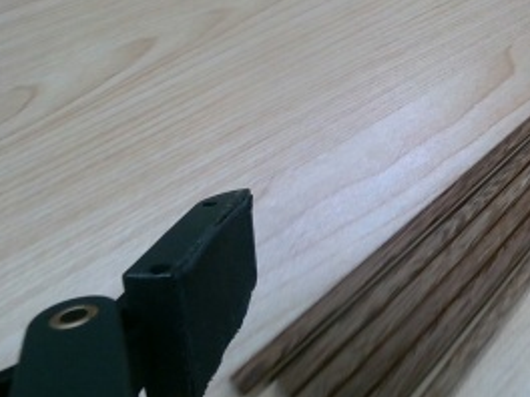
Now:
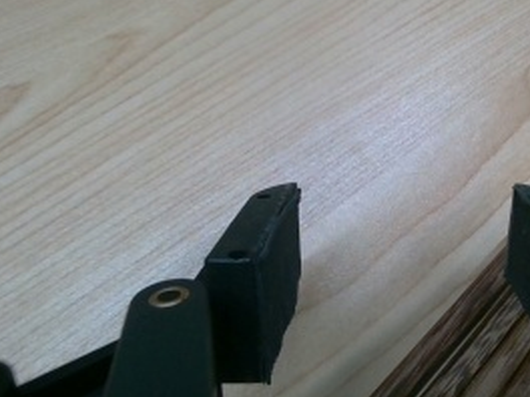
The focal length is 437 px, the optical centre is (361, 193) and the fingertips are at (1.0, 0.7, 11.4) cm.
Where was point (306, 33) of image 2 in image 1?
[349, 16]
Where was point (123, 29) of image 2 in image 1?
[220, 6]
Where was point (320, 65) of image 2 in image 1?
[359, 37]
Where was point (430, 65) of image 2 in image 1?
[439, 41]
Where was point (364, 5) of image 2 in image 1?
[391, 1]
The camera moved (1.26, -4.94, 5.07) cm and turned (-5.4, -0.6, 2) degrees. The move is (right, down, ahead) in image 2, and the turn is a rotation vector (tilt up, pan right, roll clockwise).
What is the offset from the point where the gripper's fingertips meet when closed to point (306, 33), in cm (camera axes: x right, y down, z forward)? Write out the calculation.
In image 1: (349, 16)
Lens distortion: small
With the camera's turn undone = (349, 16) rotated by (5.4, 0.6, -2) degrees = (346, -33)
Disparity in y = -33 − 33 = -66 px
Pixels from centre = -33 − 193 = -226 px
Depth = (focal length × move down − pixels from centre × move ahead) ÷ disparity = (437 × (-4.94) − (-226) × 5.07) ÷ (-66) = (-2158.78 − (-1145.82)) ÷ (-66) = -1012.96 ÷ (-66) = 15.3 cm
Right of the camera = (x − centre x) × depth ÷ focal length = (306 − 361) × 15.3 ÷ 437 = -1.9 cm
Down from the camera = (y − centre y) × depth ÷ focal length = (33 − 193) × 15.3 ÷ 437 = -5.6 cm
From the fingertips = (right, down, depth) − fingertips = (-1.9, -5.6, 15.3) − (1.0, 0.7, 11.4) = (-2.9, -6.3, 3.9) cm
Would closing now pinch that exact spot? no
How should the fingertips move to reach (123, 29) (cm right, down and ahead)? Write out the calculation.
In image 1: (220, 6)
Lens distortion: small
With the camera's turn undone = (220, 6) rotated by (5.4, 0.6, -2) degrees = (211, -39)
Disparity in x = 211 − 123 = 88 px
Pixels from centre = 211 − 361 = -150 px
Depth = (focal length × move right − pixels from centre × move ahead) ÷ disparity = (437 × 1.26 − (-150) × 5.07) ÷ 88 = (550.62 − (-760.5)) ÷ 88 = 1311.12 ÷ 88 = 14.9 cm
Right of the camera = (x − centre x) × depth ÷ focal length = (123 − 361) × 14.9 ÷ 437 = -8.1 cm
Down from the camera = (y − centre y) × depth ÷ focal length = (29 − 193) × 14.9 ÷ 437 = -5.6 cm
From the fingertips = (right, down, depth) − fingertips = (-8.1, -5.6, 14.9) − (1.0, 0.7, 11.4) = (-9.1, -6.3, 3.5) cm
Would closing now pinch that exact spot? no
